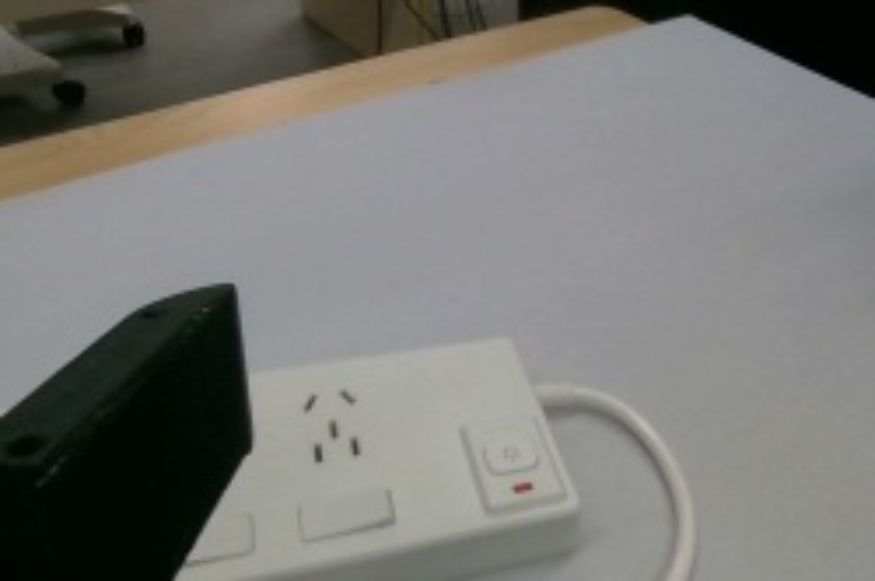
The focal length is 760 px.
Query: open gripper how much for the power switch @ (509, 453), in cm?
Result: Looks like 2.8 centimeters.
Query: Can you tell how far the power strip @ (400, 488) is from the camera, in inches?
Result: The camera is 10.0 inches from the power strip @ (400, 488).
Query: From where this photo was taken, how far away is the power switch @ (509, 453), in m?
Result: About 0.266 meters.
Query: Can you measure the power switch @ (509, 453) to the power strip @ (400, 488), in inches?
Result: Just about 1.6 inches.
